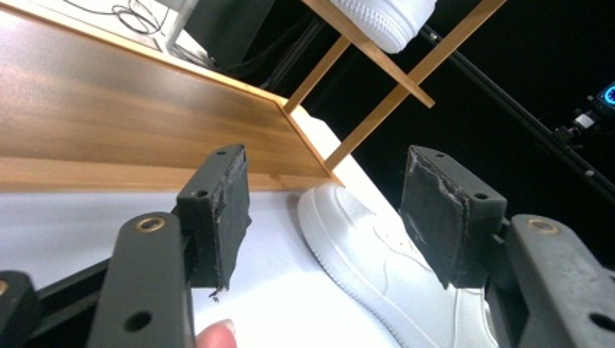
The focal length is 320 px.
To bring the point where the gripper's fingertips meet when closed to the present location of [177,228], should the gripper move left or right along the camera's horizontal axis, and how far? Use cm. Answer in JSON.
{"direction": "left", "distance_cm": 3.5}

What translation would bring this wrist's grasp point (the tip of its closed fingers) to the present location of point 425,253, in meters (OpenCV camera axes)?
(0.032, 0.029, -0.011)

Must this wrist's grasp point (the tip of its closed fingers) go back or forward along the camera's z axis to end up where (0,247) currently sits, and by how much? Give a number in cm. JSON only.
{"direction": "forward", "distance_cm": 5.4}

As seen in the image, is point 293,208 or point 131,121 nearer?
point 131,121

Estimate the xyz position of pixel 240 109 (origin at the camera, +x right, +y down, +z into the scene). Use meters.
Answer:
(-0.097, -0.093, 0.453)

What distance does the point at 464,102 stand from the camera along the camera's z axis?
3.909 ft

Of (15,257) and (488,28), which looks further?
(488,28)

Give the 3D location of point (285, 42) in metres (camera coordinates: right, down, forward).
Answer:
(-0.124, -0.722, 1.723)

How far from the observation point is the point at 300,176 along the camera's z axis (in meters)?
0.44

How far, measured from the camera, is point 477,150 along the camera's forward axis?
1.17 metres

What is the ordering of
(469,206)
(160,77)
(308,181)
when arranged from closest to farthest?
(469,206), (160,77), (308,181)

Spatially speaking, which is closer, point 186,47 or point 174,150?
point 174,150

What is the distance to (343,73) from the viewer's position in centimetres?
158.7

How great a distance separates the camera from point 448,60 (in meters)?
1.22

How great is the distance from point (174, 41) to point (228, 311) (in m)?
2.04

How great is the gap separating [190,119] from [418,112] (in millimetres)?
1120

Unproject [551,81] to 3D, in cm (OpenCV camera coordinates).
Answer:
(83.2, -31.5, 106.4)

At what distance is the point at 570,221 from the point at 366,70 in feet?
3.31

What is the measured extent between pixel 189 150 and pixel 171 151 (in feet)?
0.07

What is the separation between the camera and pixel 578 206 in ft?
3.33

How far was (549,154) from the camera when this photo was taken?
1.06m

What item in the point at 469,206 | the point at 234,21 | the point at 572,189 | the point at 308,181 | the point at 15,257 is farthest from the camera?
the point at 234,21

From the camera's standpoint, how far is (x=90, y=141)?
0.24 m

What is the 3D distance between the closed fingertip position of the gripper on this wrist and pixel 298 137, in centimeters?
43.1

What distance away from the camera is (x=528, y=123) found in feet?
3.56

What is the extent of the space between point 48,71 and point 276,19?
167.0cm

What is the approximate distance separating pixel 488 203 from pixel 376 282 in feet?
0.89
